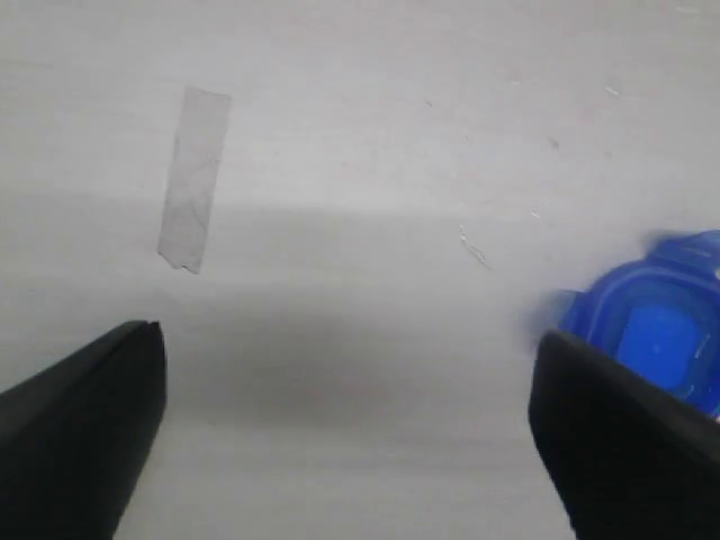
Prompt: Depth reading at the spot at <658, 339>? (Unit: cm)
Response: 26.6 cm

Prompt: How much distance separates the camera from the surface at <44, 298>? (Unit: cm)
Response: 23.9 cm

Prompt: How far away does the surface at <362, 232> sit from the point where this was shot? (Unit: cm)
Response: 25.1 cm

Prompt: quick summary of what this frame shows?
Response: Two dark gripper fingers over a pale, scuffed surface with a strip of grey tape at upper left and a blue plastic object partly in view at right.

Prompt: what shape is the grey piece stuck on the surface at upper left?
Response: Thin rectangular strip

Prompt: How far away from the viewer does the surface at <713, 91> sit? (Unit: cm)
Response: 26.6 cm

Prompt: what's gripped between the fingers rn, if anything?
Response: Nothing, fingers are open

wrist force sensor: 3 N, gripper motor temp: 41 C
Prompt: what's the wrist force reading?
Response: The wrist force sensor reads 3 N.

